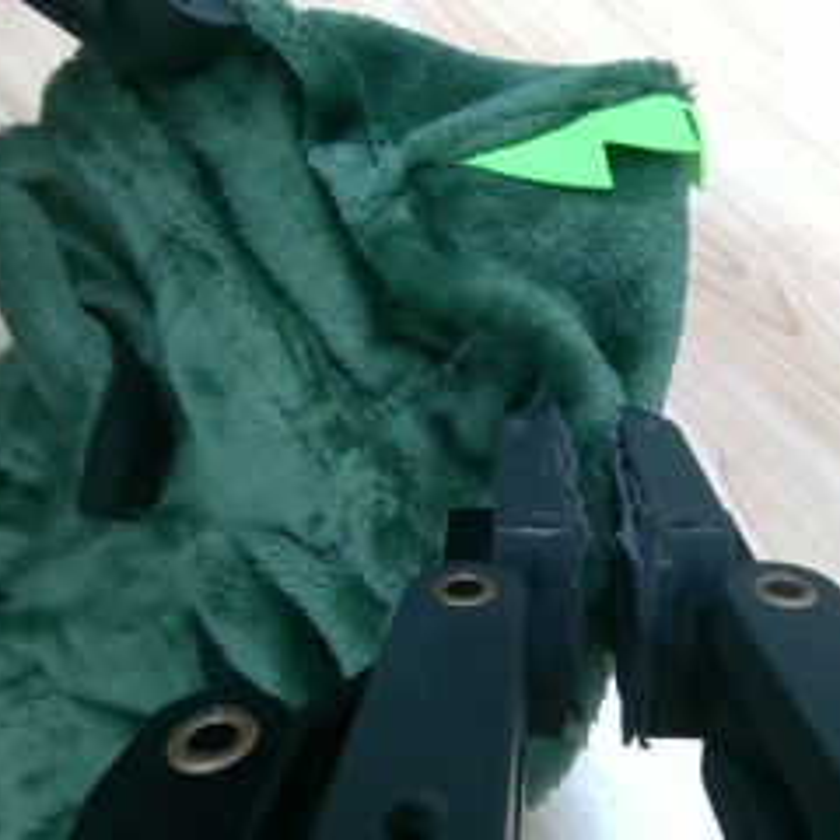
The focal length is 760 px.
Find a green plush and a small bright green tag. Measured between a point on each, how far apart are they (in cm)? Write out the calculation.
Green plush: pixel (355, 292), depth: about 11.7 cm
Small bright green tag: pixel (558, 159), depth: about 10.1 cm
Offset across the image: about 3.4 cm
Depth offset = 11.7 - 10.1 = 1.6 cm
Total distance = sqrt(offset across the image^2 + depth offset^2) = sqrt(3.4^2 + 1.6^2) = 3.8 cm
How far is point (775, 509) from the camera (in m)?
0.21
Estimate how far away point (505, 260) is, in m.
0.10
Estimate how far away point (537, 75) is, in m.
0.11
